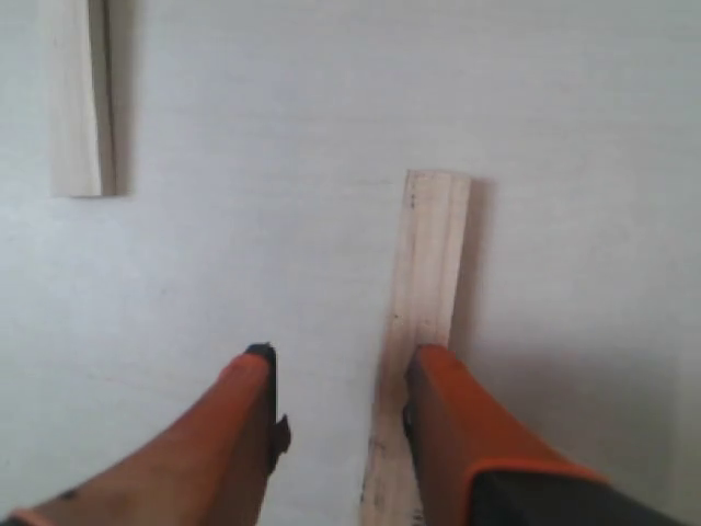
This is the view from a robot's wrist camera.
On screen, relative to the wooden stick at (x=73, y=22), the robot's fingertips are lower.
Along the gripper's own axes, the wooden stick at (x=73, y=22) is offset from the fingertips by 8 centimeters left, 8 centimeters up and 7 centimeters forward.
